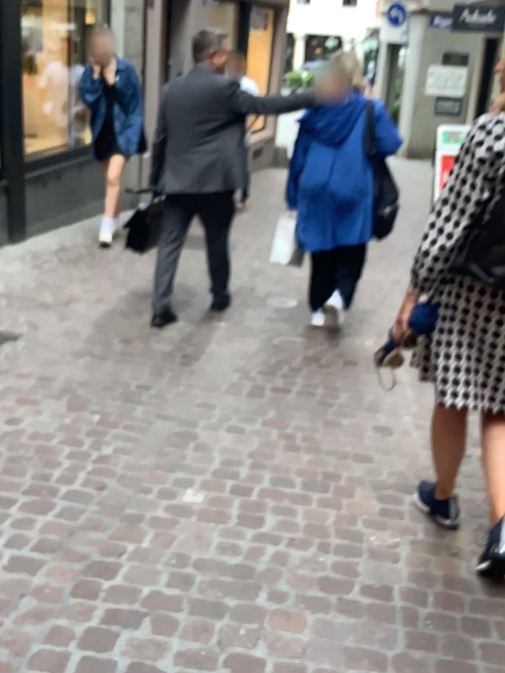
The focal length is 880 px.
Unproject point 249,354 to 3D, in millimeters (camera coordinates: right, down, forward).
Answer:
(-17, 99, 4770)

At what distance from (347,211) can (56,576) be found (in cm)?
299

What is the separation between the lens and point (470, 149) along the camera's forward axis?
241 cm

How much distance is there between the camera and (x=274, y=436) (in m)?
3.68

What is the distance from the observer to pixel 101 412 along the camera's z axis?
3771mm

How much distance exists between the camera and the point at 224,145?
496 centimetres

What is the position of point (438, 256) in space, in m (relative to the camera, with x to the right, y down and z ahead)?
(0.52, -0.23, 2.50)

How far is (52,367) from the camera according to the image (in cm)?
424

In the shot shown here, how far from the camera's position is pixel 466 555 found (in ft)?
9.43

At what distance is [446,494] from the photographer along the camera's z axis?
2.98 meters

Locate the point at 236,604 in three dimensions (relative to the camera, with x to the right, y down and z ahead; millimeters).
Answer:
(-43, 746, 2454)

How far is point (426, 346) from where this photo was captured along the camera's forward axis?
2.63 m

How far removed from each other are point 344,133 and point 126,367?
1757mm

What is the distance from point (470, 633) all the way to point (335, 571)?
44 cm

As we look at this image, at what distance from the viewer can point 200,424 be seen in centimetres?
375
